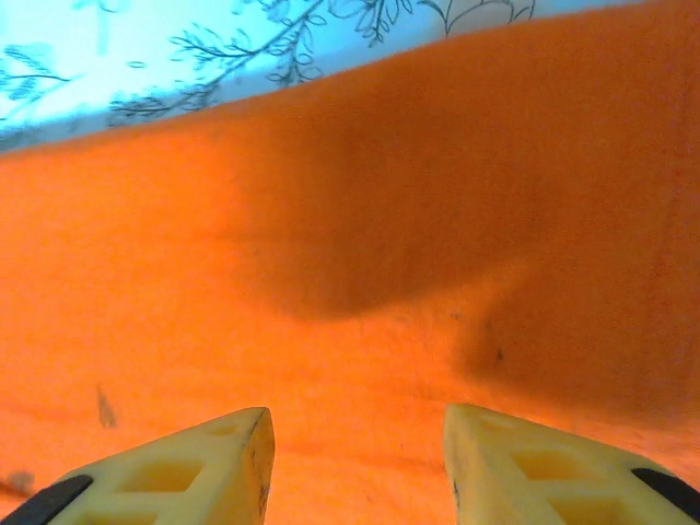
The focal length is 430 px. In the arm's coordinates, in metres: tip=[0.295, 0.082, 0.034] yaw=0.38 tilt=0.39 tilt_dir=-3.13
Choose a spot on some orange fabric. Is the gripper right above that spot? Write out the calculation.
Orange fabric: at (375, 245)
Spot straight below the gripper: (386, 373)
Offset right in the image ≈ -0.002 m
Offset up in the image ≈ 0.034 m
Image right, in the arm's axes = (cos(yaw), sin(yaw)) = (cos(0.38), sin(0.38)) = (0.929, 0.371)
Image up, in the arm's axes = (-sin(yaw), cos(yaw)) = (-0.371, 0.929)
Move = offset right · image right + offset up · image up = -0.002 · (0.929, 0.371) + 0.034 · (-0.371, 0.929) = (-0.014, 0.031) m
Goal = tip + move = (0.295, 0.082) + (-0.014, 0.031) = (0.281, 0.113) m
Length of the move = √((-0.014)² + 0.031²) = 0.034 m
Lined up (within 0.02 m)? 0.034 ≥ 0.02, so no
